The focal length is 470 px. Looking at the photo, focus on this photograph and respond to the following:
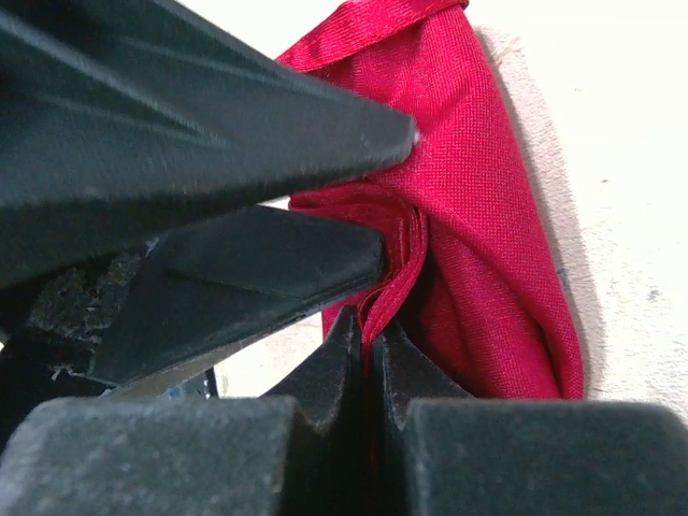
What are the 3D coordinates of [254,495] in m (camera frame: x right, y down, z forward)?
(-0.006, 0.016, 0.031)

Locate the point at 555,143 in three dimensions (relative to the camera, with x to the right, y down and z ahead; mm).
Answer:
(49, -27, 106)

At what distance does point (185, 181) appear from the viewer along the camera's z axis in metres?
0.072

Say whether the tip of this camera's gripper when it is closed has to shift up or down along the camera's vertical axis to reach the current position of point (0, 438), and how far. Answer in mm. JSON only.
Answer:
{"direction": "down", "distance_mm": 19}

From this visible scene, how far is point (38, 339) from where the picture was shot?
109mm

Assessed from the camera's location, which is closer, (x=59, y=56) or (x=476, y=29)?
(x=59, y=56)

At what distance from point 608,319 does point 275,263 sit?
3.17 inches

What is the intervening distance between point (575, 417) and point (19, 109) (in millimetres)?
87

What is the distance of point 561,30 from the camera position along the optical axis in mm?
104

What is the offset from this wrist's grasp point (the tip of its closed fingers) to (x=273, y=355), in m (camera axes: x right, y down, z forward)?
(-0.041, 0.028, 0.072)

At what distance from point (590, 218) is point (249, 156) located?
0.241 feet

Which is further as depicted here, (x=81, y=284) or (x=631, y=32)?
(x=81, y=284)

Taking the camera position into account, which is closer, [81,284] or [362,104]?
[362,104]

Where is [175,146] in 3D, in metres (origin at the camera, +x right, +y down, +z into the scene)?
(-0.027, -0.018, 0.076)

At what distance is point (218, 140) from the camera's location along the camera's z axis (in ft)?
0.256

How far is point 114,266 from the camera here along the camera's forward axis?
0.395ft

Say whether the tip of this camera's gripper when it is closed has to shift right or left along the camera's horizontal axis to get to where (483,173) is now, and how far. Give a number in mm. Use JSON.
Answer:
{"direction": "right", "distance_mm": 21}

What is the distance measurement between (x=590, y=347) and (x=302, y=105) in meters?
0.080

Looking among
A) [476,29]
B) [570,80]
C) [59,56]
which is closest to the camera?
[59,56]

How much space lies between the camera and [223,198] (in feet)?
0.251

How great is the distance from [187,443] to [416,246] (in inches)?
3.37

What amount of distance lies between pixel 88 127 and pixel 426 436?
7.1 cm

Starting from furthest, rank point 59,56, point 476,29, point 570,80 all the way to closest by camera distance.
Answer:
point 476,29 > point 570,80 > point 59,56

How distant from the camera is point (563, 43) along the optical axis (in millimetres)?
104

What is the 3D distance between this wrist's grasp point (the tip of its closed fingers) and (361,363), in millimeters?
49

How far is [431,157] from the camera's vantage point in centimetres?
9.6

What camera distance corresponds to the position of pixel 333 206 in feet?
0.451
